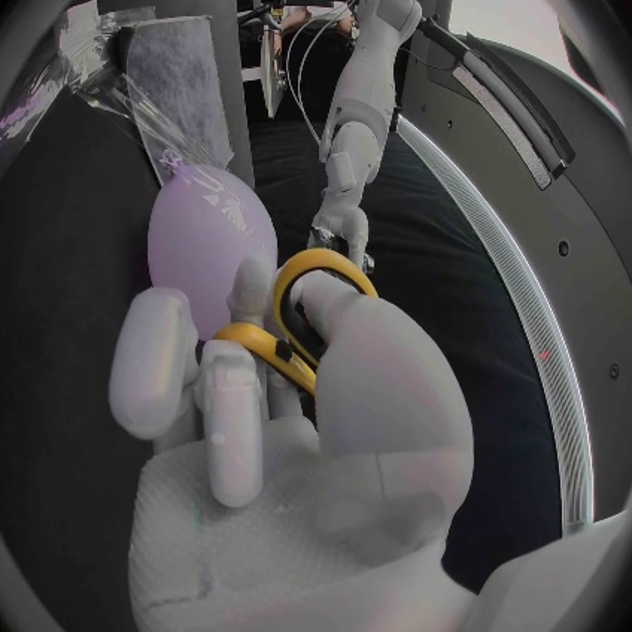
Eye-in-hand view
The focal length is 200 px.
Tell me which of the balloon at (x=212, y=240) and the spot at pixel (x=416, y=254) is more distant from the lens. the spot at pixel (x=416, y=254)
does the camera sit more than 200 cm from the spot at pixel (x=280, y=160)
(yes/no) no
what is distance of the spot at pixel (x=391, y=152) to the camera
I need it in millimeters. 1764 mm
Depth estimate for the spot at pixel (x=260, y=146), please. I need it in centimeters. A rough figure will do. 161 cm
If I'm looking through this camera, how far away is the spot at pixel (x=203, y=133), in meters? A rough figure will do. 0.29 m
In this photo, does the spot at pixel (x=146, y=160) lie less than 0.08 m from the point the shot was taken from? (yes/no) no
